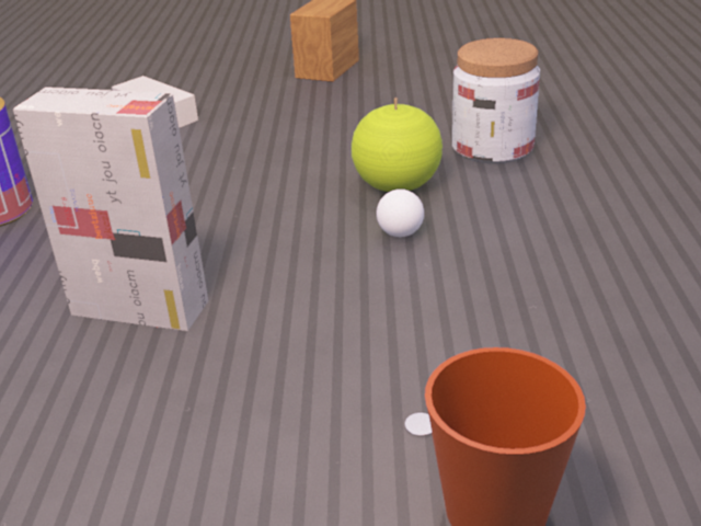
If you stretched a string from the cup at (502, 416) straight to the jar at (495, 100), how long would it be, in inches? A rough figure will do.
16 inches
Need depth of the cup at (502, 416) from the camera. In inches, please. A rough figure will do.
18 inches
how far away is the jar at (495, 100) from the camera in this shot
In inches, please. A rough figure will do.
30 inches
